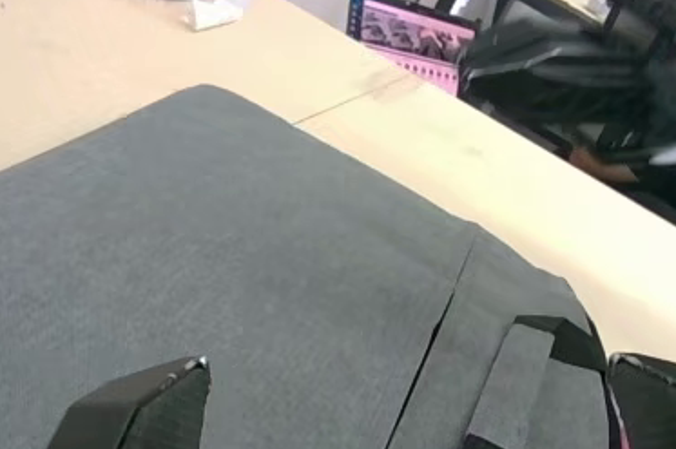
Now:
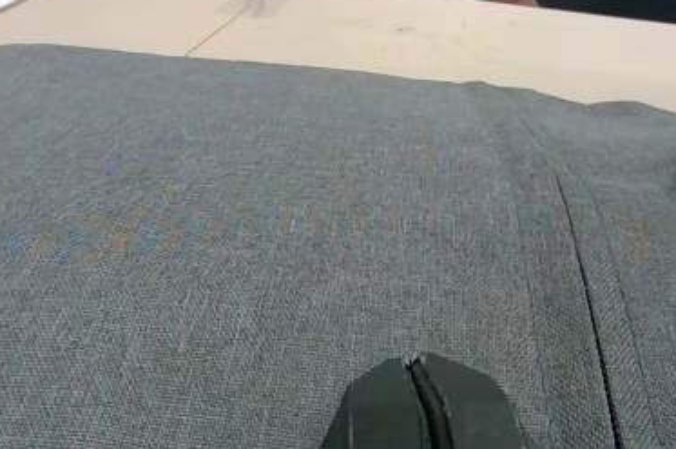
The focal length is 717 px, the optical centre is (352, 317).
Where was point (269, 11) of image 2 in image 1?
[386, 99]
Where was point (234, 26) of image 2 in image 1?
[357, 102]
